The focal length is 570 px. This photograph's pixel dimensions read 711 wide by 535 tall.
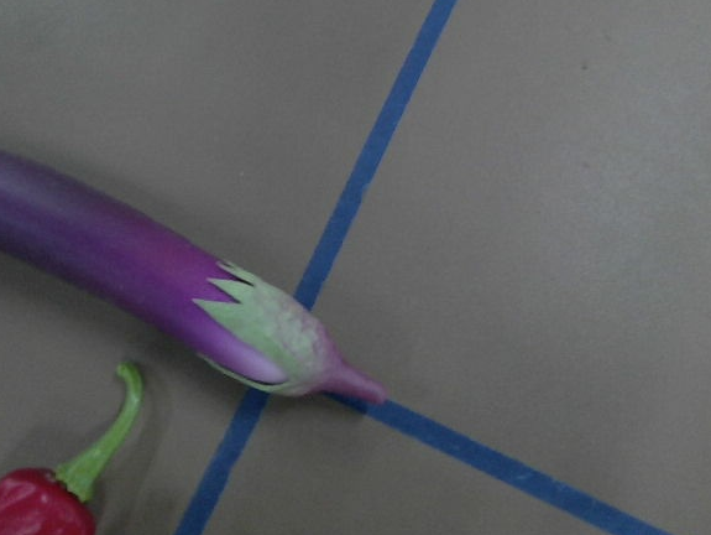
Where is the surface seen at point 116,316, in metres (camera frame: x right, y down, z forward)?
(-0.104, 0.021, 0.247)

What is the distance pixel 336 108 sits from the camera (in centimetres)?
27.0

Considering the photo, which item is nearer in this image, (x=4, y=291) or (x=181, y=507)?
(x=181, y=507)

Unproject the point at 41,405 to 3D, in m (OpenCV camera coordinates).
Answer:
(-0.133, 0.058, 0.238)

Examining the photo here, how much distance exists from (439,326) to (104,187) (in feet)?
0.54

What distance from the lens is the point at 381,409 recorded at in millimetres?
237

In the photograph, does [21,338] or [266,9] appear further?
[266,9]

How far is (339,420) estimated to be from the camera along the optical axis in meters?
0.24

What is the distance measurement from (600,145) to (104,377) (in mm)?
244

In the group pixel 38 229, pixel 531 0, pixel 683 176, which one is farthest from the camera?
pixel 531 0

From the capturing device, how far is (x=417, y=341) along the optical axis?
244 millimetres

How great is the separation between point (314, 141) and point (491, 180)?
8.3 cm

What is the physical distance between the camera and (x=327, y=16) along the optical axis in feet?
0.93

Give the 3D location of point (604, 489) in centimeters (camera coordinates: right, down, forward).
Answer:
(9.9, 8.8, 22.9)

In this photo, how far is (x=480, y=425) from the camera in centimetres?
23.6

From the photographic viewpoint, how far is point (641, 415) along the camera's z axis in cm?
23.7

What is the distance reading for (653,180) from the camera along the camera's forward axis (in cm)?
26.1

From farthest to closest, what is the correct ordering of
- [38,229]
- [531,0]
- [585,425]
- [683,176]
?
[531,0] → [683,176] → [585,425] → [38,229]

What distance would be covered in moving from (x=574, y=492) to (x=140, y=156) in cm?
23.8

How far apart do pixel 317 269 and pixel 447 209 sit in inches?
2.53

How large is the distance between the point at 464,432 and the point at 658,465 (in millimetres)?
78

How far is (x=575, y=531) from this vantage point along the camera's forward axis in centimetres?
22.6
